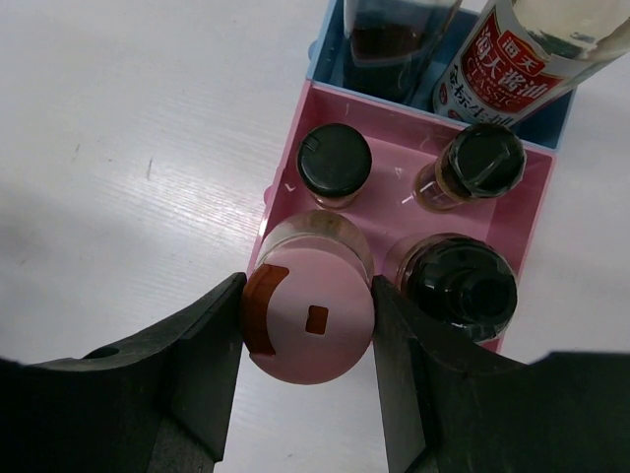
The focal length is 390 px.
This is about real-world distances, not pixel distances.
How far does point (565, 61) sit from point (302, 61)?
210 mm

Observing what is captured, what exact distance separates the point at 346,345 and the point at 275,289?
30 millimetres

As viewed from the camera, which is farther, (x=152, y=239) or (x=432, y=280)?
(x=152, y=239)

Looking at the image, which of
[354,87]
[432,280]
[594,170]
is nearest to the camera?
[432,280]

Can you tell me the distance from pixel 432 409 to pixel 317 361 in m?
0.065

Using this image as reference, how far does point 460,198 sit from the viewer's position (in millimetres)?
228

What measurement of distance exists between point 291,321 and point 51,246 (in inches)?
11.45

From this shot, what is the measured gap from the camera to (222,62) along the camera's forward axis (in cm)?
32.0

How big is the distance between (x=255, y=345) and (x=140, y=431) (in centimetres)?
6.3

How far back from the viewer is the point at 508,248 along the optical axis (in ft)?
0.870

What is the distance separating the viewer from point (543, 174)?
0.808 feet

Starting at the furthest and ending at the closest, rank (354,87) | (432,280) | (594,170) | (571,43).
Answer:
1. (594,170)
2. (354,87)
3. (432,280)
4. (571,43)

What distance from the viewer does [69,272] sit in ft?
1.045

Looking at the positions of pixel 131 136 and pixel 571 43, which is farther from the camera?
pixel 131 136

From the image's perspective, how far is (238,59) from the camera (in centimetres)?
32.0

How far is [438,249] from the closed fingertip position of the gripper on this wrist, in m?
0.089

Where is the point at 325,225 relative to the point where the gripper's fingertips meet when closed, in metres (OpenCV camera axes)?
(0.006, -0.023, 0.007)

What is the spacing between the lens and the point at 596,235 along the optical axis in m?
0.310

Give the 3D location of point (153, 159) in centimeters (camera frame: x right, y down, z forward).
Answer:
(-14.2, -6.2, 32.0)

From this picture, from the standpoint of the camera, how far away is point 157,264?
31.7 cm

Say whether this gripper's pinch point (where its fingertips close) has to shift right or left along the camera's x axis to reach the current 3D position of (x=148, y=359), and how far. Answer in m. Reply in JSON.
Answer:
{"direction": "left", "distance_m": 0.026}

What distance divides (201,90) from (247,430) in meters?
0.282

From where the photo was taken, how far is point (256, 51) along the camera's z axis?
32.0 centimetres

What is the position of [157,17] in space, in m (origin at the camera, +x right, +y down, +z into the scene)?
(-0.141, -0.182, 0.322)

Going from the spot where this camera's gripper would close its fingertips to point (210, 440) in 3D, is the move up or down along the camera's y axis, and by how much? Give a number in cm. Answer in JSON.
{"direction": "down", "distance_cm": 3.8}

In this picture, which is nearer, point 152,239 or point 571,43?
point 571,43

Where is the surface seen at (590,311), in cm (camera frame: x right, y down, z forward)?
(21.6, 6.3, 30.9)
